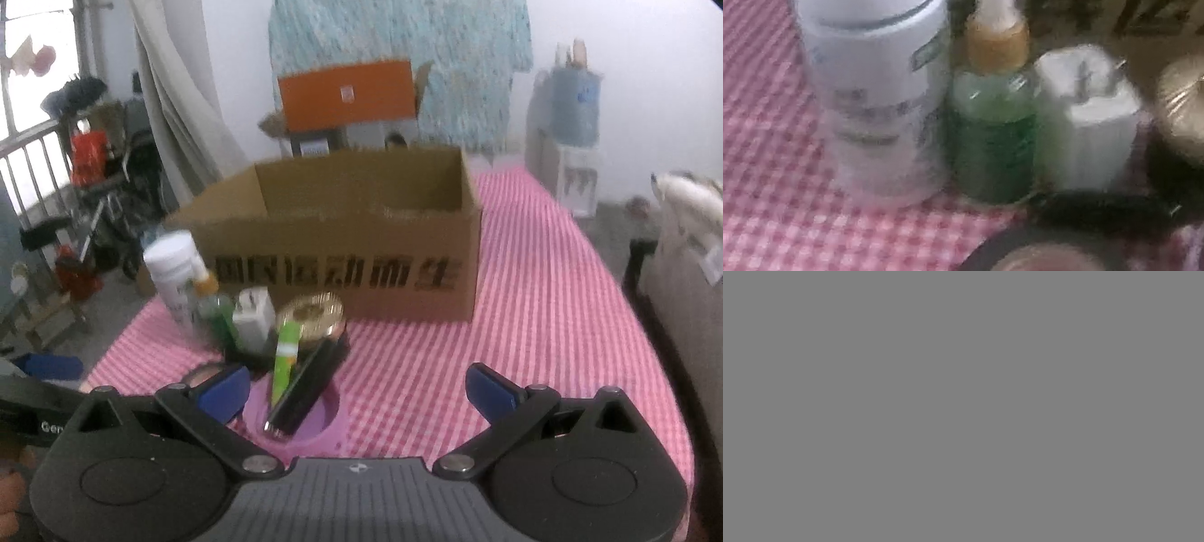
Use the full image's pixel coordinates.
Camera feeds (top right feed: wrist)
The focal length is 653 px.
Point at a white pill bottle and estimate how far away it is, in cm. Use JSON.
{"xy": [875, 61], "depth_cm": 20.7}
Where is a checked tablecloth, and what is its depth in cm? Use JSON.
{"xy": [796, 269], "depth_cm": 24.6}
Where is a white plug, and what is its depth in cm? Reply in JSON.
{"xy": [1087, 113], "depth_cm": 22.7}
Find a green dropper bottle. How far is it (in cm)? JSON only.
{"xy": [996, 104], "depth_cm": 22.3}
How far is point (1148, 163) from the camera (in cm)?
26.0
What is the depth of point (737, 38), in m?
0.35
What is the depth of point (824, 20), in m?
0.20
